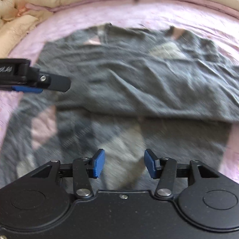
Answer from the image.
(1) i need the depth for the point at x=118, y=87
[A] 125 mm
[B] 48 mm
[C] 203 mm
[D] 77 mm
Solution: [C] 203 mm
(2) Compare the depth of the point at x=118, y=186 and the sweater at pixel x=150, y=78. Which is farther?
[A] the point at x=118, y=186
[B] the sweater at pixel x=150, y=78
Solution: [B] the sweater at pixel x=150, y=78
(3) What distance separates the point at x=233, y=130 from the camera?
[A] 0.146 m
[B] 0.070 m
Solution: [A] 0.146 m
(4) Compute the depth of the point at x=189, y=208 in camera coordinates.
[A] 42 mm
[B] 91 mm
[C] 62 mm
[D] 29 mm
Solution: [A] 42 mm
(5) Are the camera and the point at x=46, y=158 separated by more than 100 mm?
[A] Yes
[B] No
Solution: [A] Yes
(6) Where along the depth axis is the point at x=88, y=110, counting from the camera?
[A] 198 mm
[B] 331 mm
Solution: [A] 198 mm
